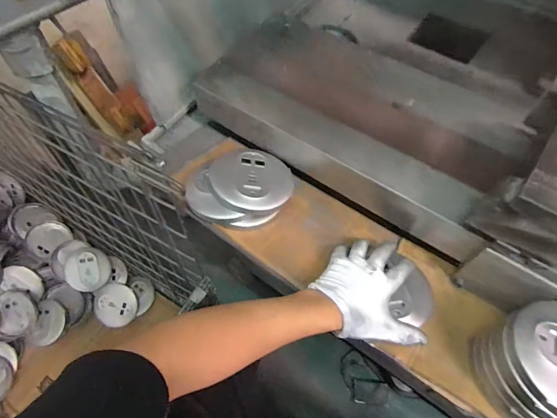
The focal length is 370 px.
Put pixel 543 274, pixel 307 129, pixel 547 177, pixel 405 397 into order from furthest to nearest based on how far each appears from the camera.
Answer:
pixel 405 397, pixel 307 129, pixel 543 274, pixel 547 177

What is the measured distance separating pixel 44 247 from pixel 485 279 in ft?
3.617

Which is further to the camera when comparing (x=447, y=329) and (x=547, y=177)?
(x=447, y=329)

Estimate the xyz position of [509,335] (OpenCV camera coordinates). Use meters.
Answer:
(0.254, 0.143, 0.433)

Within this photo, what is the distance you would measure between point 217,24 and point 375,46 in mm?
359

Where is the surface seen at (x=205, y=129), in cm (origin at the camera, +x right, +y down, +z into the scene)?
(-14.3, -15.0, 70.8)

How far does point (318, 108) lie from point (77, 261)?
0.828 metres

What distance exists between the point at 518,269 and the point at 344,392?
833 millimetres

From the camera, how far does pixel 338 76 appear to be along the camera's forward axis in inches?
26.09

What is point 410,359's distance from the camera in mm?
476

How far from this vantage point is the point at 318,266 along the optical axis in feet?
1.845

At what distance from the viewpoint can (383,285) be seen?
48.7cm

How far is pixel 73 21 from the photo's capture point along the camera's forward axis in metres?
1.302

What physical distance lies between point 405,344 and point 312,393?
81.0 cm

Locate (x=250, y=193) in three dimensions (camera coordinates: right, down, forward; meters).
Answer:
(-0.044, -0.021, 0.549)

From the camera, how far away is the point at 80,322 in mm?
984

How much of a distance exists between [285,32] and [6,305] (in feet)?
3.209

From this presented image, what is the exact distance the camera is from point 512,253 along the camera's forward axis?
475mm

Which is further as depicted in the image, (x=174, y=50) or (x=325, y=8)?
(x=325, y=8)

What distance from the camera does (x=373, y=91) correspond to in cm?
64.1

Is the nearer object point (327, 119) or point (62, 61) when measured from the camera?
point (327, 119)

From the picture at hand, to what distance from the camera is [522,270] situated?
1.572ft

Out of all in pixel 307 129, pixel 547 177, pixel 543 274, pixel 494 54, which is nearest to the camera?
pixel 547 177
